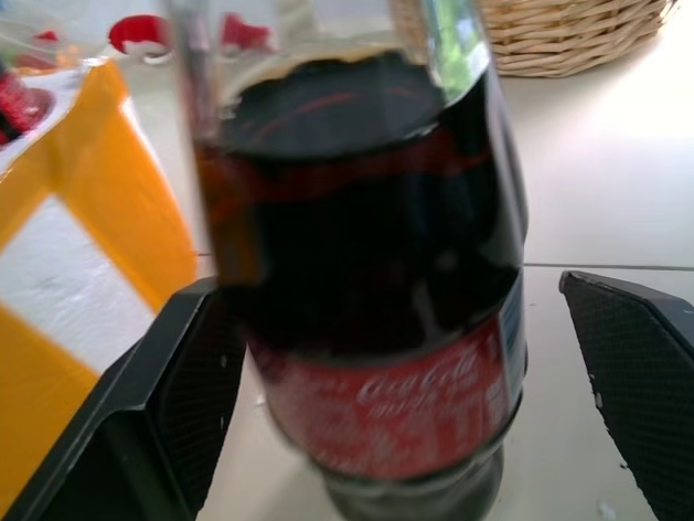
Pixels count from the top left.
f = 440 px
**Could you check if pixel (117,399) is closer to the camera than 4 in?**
Yes

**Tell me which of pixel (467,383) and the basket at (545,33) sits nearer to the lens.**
Pixel (467,383)

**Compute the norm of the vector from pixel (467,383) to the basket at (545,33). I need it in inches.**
9.4 in

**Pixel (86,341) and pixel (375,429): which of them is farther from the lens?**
Pixel (86,341)

